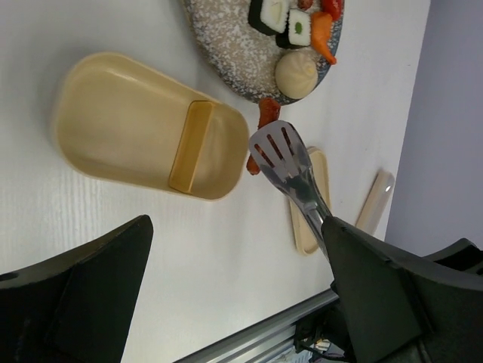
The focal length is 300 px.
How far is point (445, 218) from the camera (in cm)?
71.2
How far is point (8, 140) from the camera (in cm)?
22.7
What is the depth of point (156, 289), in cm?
34.3
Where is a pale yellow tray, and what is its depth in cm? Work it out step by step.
Pixel: (121, 113)
Edges: (138, 184), (165, 76)
Size in pixels = sqrt((165 - 138)**2 + (184 - 76)**2) = 111 px
Physical size ~ 10.5 cm
Depth = focal length * physical size / size in pixels = 300 * 10.5 / 111 = 28.4 cm
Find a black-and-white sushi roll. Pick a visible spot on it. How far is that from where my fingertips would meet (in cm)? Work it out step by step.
Where the fingertips would meet: at (238, 222), depth ~ 14.9 cm
Black-and-white sushi roll: at (267, 14), depth ~ 32.7 cm
Forward = object depth - fingertip depth = 32.7 - 14.9 = 17.8 cm
Right of the fingertips ~ 3.0 cm
Down from the fingertips ~ -20.9 cm
Total distance = sqrt(forward**2 + right**2 + down**2) = sqrt(17.8**2 + 3.0**2 + (-20.9)**2) = 27.6 cm
